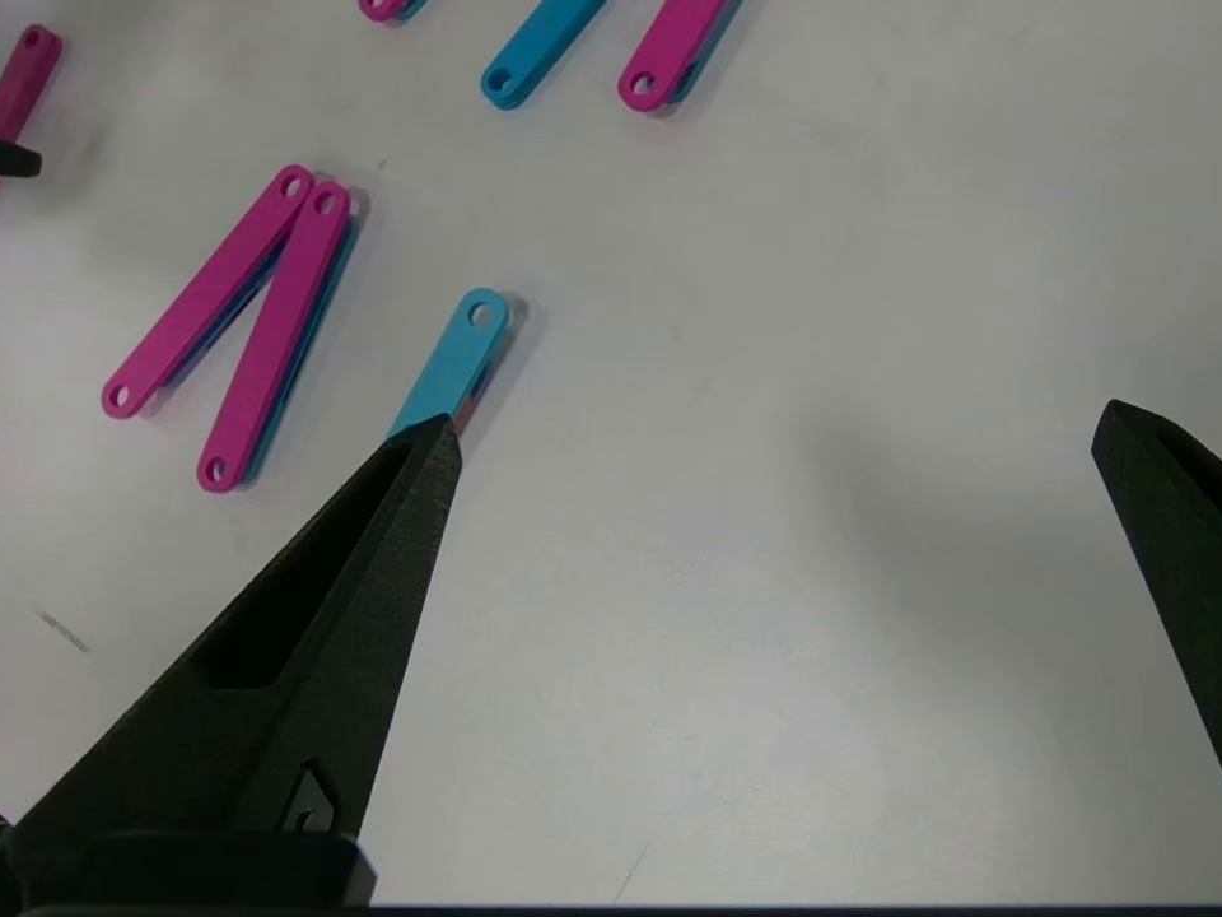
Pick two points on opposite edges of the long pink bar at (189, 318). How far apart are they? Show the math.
Physical size ≈ 12.9 cm
Endpoints: (110, 416), (309, 172)
Size in the image = √((309 − 110)² + (416 − 172)²) = 315 px
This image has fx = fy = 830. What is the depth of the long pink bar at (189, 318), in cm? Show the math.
Depth = focal length × physical size ÷ size in the image = 830 × 12.9 ÷ 315 = 34.0 cm
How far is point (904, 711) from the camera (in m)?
0.243
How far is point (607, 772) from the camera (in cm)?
26.4
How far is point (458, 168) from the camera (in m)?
0.323
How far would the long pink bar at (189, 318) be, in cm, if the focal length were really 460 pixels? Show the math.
Depth = focal length × physical size ÷ size in the image = 460 × 12.9 ÷ 315 = 18.8 cm
